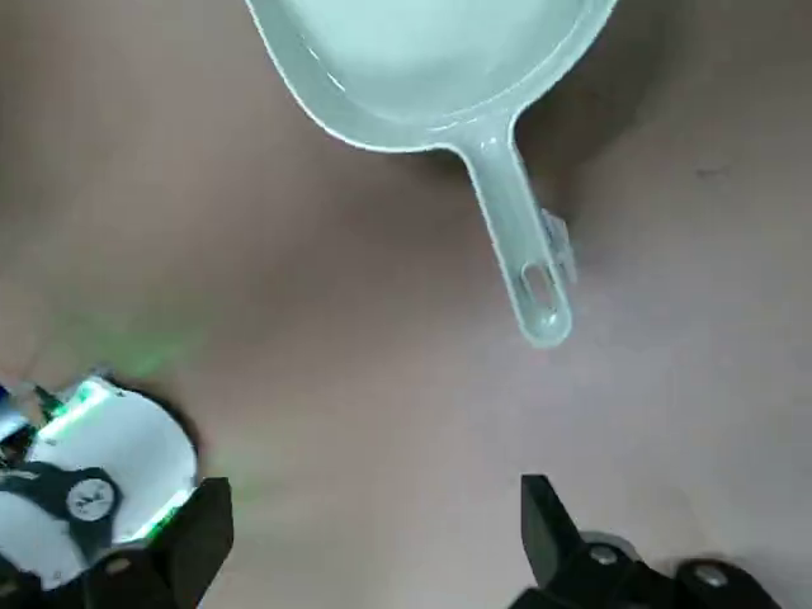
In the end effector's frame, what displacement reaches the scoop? 0 millimetres right, 191 millimetres up and 204 millimetres forward
